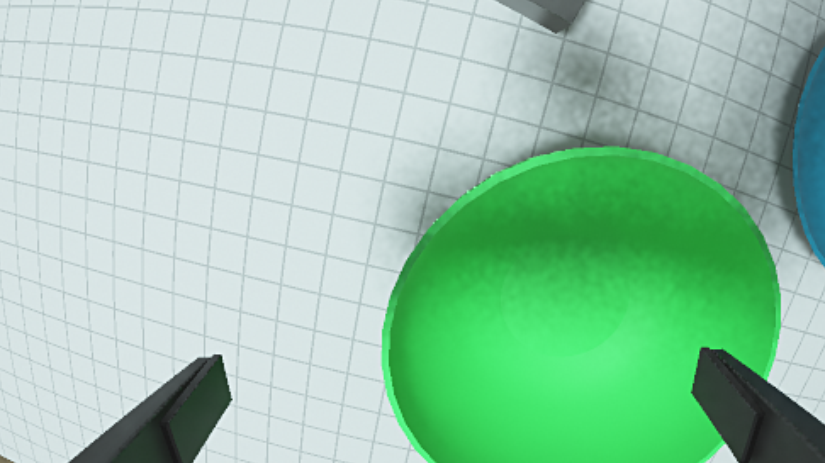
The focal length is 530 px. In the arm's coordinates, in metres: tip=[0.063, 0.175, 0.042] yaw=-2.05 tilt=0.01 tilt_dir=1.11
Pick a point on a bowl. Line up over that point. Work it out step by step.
Bowl: at (576, 328)
Going straight down, the gripper lands at: (463, 224)
Error right in the image ≈ 0.059 m
Error up in the image ≈ -0.064 m
Image right, in the arm's axes = (cos(yaw), sin(yaw)) = (cos(-2.05), sin(-2.05)) = (-0.461, -0.887)
Image up, in the arm's axes = (-sin(yaw), cos(yaw)) = (0.887, -0.461)
Move = error right · image right + error up · image up = 0.059 · (-0.461, -0.887) + (-0.064) · (0.887, -0.461) = (-0.084, -0.023) m
Target = tip + move = (0.063, 0.175) + (-0.084, -0.023) = (-0.021, 0.152) m
Distance to move = √((-0.084)² + (-0.023)²) = 0.087 m
Lined up to begin with (within 0.02 m)? 0.087 ≥ 0.02, so no
